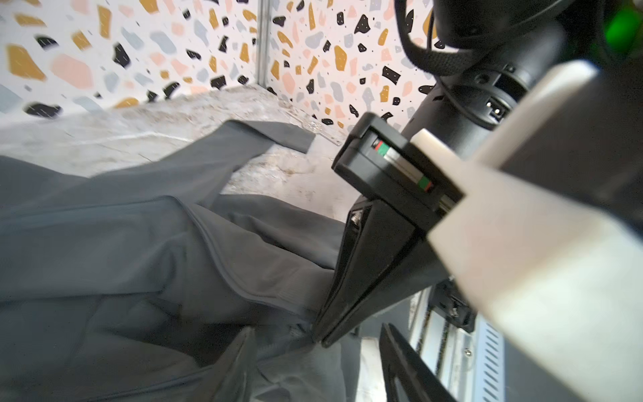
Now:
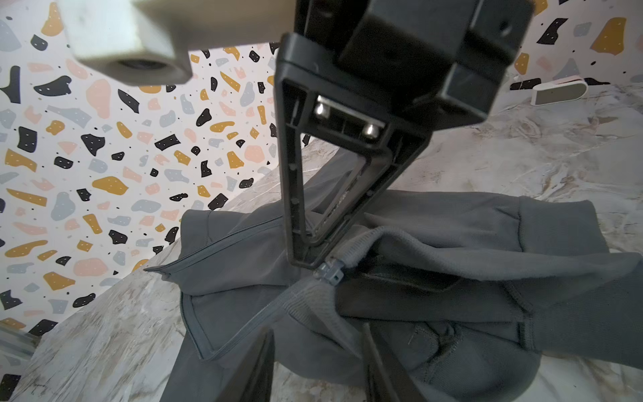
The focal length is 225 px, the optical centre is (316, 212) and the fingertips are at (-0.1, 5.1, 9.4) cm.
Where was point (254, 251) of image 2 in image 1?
[95, 243]
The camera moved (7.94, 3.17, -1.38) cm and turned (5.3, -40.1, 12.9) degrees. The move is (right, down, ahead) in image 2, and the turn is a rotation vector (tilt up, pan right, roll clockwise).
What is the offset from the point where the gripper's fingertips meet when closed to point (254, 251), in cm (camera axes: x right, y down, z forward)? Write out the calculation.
In image 1: (95, 243)
Lens distortion: small
Without the rotation = (95, 243) rotated by (-5.3, 40.1, -12.9) degrees = (307, 274)
Disparity in x = 307 − 254 = 53 px
Pixels from centre = 307 − 316 = -9 px
Depth = (focal length × move right − pixels from centre × move ahead) / disparity = (225 × 7.94 − (-9) × (-1.38)) / 53 = (1786.5 − 12.42) / 53 = 1774.08 / 53 = 33.5 cm
Right of the camera ≈ -9.4 cm
Down from the camera ≈ 5.5 cm
From the fingertips = (right, down, depth) − fingertips = (-9.4, 5.5, 33.5) − (-0.1, 5.1, 9.4) = (-9.3, 0.4, 24.1) cm
Would closing now pinch that exact spot? no
